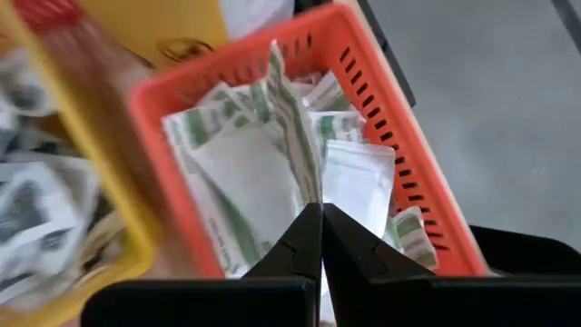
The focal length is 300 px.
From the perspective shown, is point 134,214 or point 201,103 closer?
point 134,214

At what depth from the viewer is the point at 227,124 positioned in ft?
0.478

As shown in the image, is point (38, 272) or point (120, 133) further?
point (120, 133)

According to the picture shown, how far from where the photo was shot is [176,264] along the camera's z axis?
18.1 centimetres

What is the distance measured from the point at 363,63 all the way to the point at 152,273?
0.173 metres

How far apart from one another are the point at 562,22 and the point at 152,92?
1657mm

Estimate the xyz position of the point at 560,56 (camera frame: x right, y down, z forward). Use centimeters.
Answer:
(106.8, -42.6, 117.0)

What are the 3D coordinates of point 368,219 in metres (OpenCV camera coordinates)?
(0.034, 0.026, 0.136)

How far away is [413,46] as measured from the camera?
112.9 cm

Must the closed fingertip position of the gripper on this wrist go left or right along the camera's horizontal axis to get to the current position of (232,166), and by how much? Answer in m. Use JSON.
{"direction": "left", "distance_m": 0.040}

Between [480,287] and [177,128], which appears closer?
[480,287]

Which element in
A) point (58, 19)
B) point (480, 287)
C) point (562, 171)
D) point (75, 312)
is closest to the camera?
point (480, 287)

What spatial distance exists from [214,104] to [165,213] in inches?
3.21

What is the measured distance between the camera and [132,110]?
0.133 m

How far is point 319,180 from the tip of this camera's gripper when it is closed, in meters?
0.025

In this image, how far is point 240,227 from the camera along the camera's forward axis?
0.452ft

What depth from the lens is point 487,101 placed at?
112.4 cm

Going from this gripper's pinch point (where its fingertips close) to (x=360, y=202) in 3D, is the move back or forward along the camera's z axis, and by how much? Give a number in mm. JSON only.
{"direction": "forward", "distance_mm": 29}

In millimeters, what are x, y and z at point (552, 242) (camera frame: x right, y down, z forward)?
(162, 51, 183)

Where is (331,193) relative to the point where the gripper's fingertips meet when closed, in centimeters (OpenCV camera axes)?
(0.7, -0.4, 2.9)

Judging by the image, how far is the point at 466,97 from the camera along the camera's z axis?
44.12 inches

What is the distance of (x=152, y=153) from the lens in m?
0.132

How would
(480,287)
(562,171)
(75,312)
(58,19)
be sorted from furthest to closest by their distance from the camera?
(562,171) > (58,19) > (75,312) > (480,287)

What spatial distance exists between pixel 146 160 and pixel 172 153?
0.202 ft

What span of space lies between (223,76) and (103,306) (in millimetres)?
134

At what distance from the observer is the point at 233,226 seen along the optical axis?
0.138 metres

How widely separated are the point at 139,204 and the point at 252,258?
65 mm
